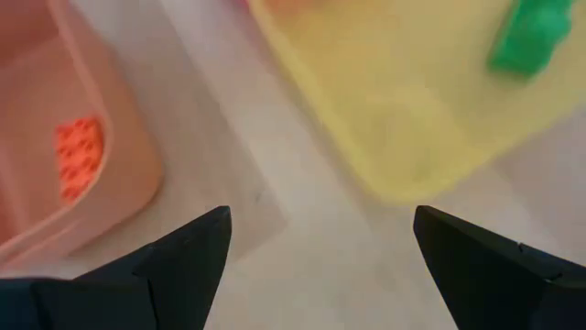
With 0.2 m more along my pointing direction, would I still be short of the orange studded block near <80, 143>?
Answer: No.
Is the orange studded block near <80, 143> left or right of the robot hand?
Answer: Left.
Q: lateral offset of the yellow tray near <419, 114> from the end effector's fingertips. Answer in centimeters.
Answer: 8.1 cm to the right.
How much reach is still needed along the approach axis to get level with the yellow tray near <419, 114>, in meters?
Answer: 0.120 m.
